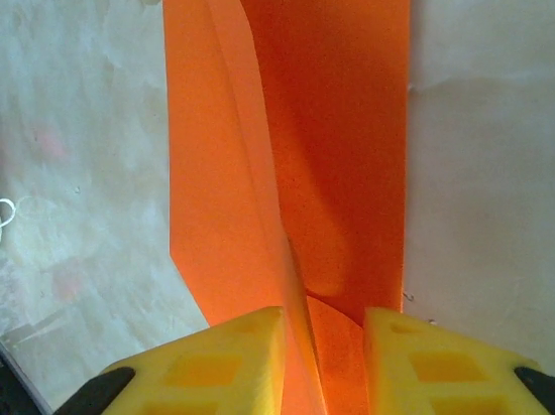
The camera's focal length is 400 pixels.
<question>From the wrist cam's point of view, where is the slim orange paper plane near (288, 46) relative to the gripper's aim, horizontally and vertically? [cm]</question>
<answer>Left by 1.0 centimetres, up by 5.8 centimetres</answer>
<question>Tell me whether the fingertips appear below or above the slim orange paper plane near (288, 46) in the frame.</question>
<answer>Below</answer>
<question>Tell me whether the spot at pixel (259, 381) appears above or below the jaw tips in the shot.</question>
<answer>Below</answer>
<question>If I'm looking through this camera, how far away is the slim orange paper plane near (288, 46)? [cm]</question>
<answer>10.7 centimetres</answer>
